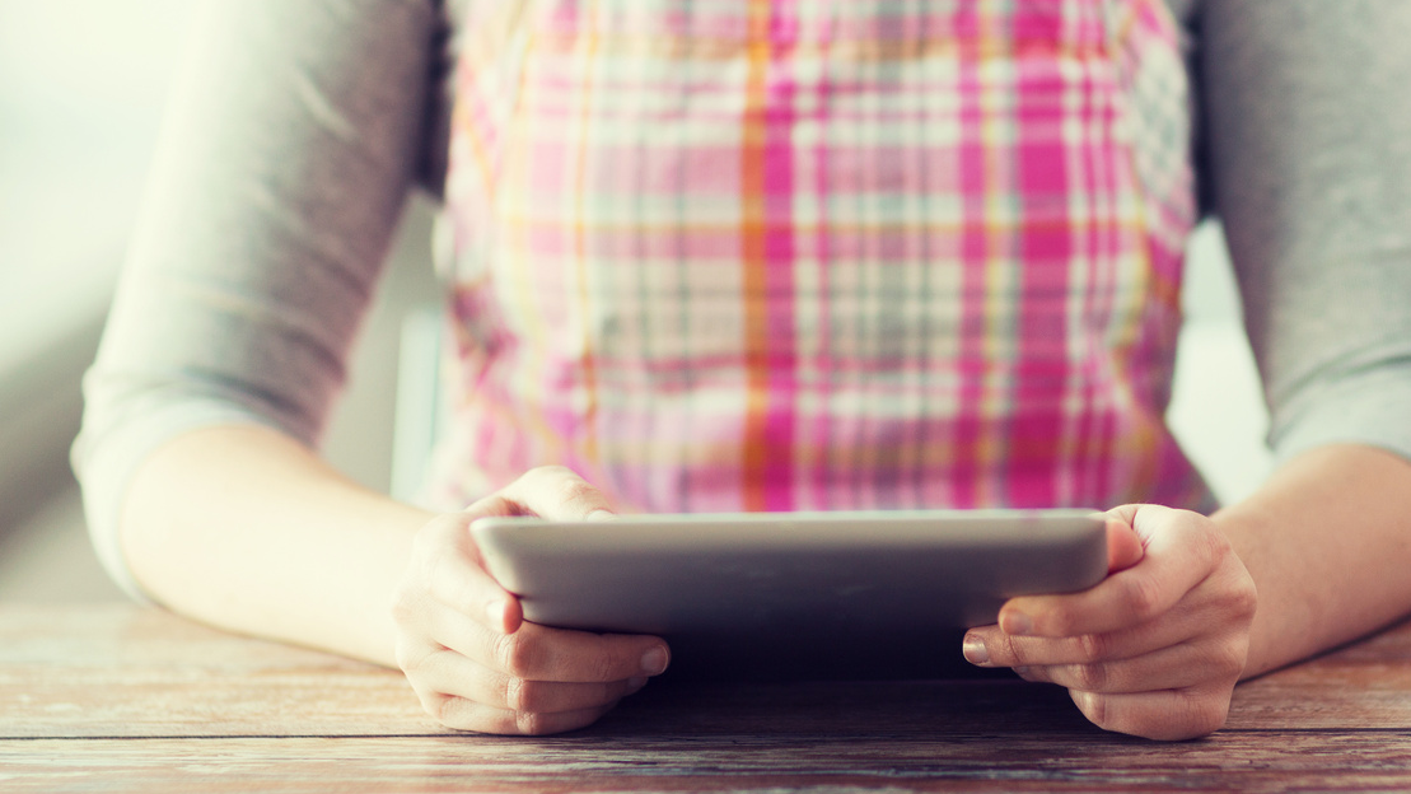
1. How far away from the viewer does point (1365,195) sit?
1.33 m or so.
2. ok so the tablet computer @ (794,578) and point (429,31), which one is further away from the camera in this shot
I'd go with point (429,31).
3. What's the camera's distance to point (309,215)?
Roughly 1.33 m from the viewpoint.
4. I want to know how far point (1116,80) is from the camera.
Roughly 1.36 m.
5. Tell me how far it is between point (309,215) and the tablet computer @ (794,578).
Approximately 0.49 m.
